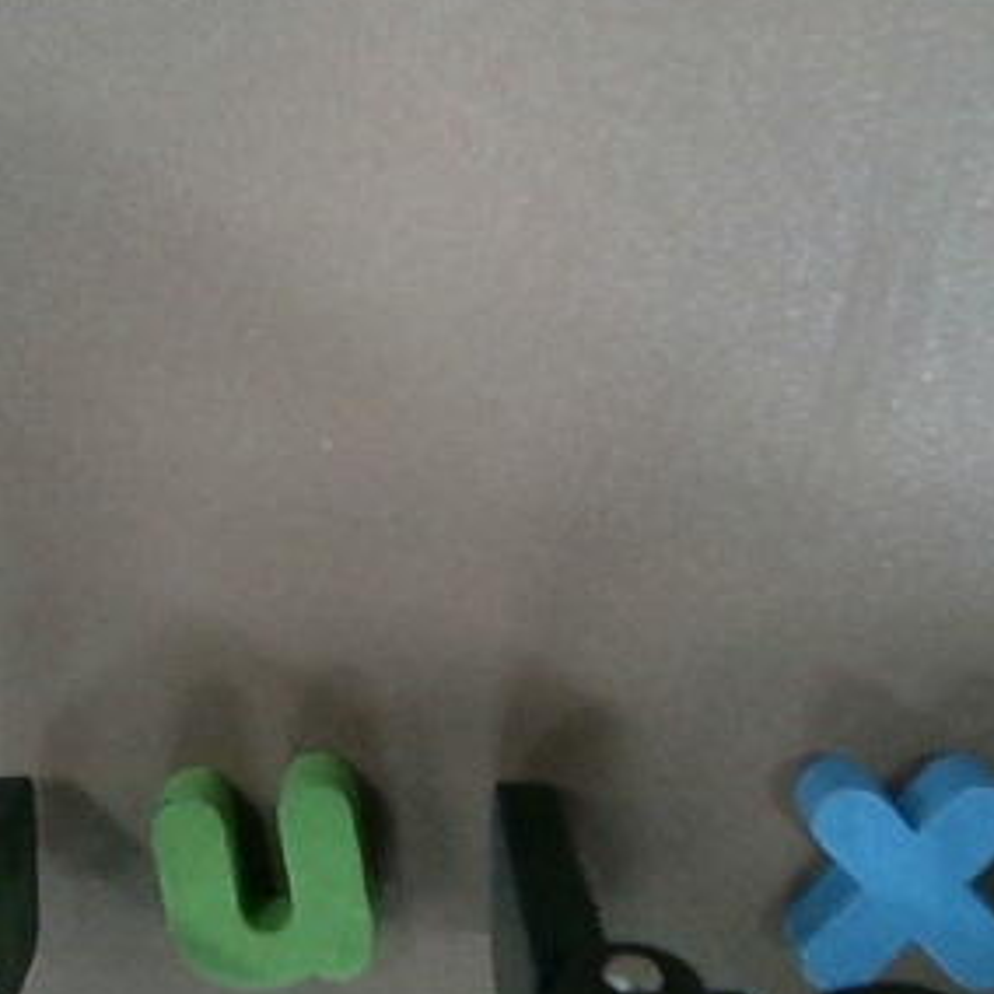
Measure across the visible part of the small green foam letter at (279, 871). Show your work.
Physical size: about 2.3 cm
Opposite edges: (162, 885), (367, 861)
Size in pixels = sqrt((367 - 162)^2 + (885 - 861)^2) = 206 px
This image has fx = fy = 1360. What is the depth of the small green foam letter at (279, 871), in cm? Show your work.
Distance = focal length * physical size / size in pixels = 1360 * 2.3 / 206 = 15.2 cm
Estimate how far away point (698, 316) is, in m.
0.14
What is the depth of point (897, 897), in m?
0.15
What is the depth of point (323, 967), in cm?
15.1
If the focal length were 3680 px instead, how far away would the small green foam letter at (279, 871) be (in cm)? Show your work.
Distance = focal length * physical size / size in pixels = 3680 * 2.3 / 206 = 41.1 cm
